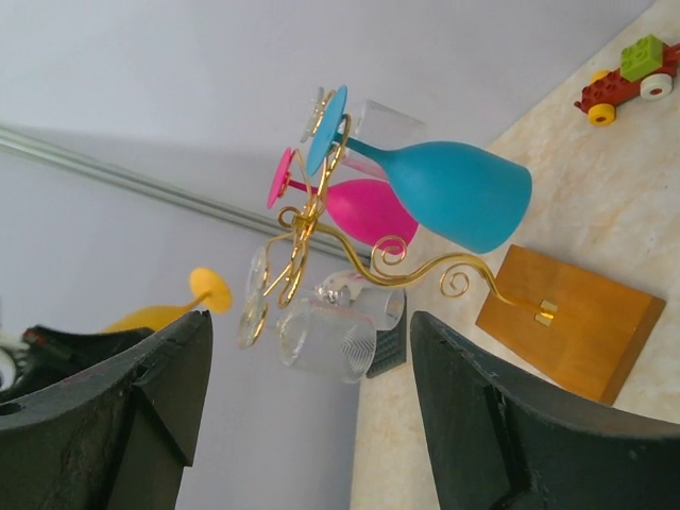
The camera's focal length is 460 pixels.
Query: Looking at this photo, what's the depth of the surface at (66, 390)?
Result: 8.2cm, roughly.
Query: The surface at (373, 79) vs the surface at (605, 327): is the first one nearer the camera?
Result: nope
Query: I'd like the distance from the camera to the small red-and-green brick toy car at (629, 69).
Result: The depth is 49.8cm.
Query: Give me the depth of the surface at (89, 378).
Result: Estimated at 8.9cm.
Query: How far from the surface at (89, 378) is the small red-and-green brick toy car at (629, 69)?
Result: Straight line: 58.7cm.
